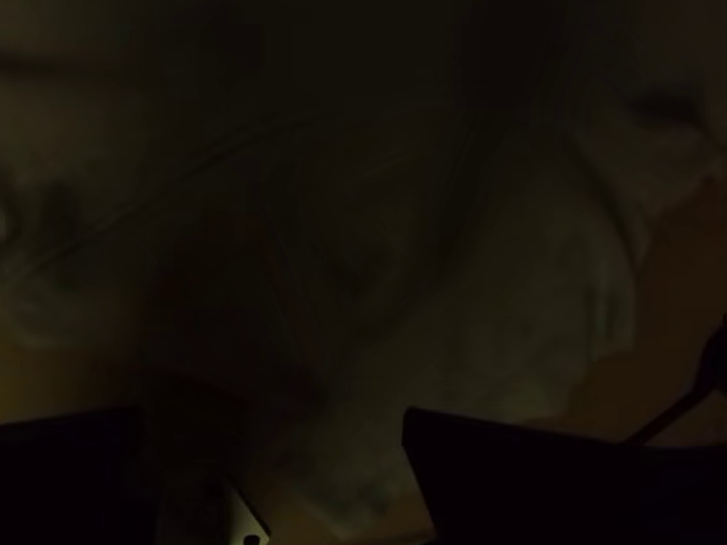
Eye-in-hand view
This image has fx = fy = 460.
distance from the point near [486, 296] to the spot at [203, 438]? Use mm. Leave out the unit.
107

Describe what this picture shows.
A very dim, blurry view of crumpled greyish cloth-like material over a brownish surface, with dark angular shapes along the bottom edge.

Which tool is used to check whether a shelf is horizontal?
A spirit level

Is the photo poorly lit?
Yes, the photo is very dark.

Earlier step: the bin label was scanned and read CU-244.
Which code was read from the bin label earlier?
CU-244

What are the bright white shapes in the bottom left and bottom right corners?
Those corner shapes are black, not white.

